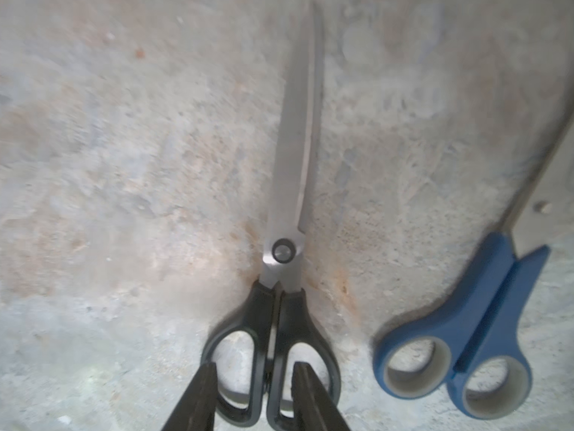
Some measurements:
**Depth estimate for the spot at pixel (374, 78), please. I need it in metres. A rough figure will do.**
That's 0.10 metres.

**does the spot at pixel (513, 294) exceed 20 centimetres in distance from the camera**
No.

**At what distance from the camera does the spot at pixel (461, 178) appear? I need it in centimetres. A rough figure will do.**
About 11 centimetres.

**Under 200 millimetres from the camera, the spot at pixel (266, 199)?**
Yes.

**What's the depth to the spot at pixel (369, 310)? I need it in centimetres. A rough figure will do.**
12 centimetres or so.

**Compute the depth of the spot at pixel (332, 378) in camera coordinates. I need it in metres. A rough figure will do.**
Depth: 0.12 metres.

